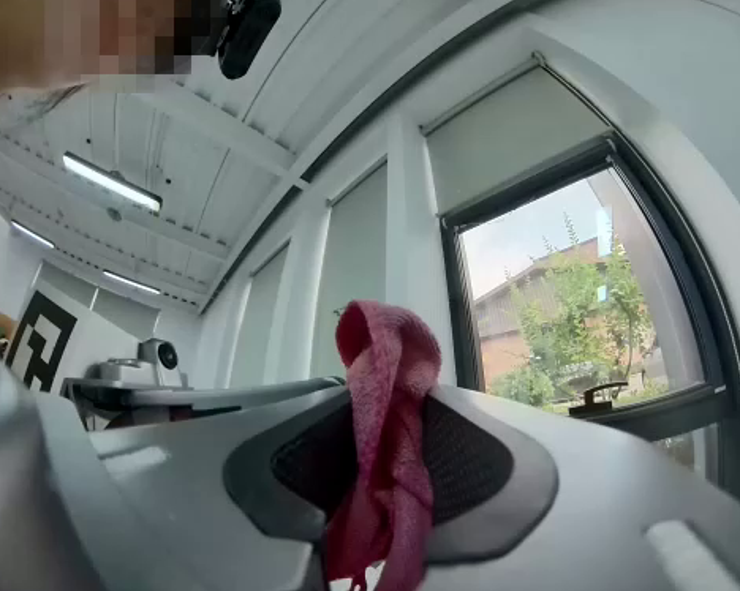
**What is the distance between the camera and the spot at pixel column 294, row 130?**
154.7 cm.

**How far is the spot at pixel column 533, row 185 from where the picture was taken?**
67.6 cm.

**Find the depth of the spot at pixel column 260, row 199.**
225.1 cm.

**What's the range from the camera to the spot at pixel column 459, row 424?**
7.5 cm.

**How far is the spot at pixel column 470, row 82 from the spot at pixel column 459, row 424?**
144.8 cm.

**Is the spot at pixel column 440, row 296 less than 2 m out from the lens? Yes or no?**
Yes.

